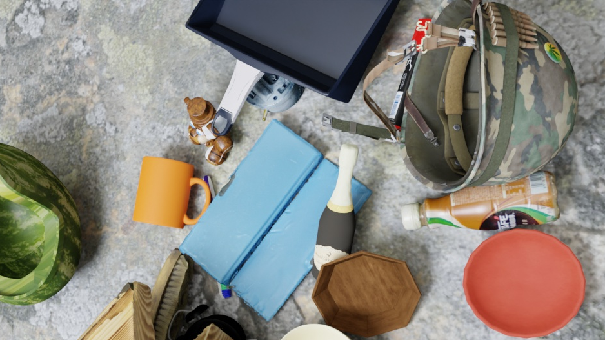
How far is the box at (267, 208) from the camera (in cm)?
81.9
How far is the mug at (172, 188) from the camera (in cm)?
87.8
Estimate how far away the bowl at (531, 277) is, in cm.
67.5
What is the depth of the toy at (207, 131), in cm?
84.1
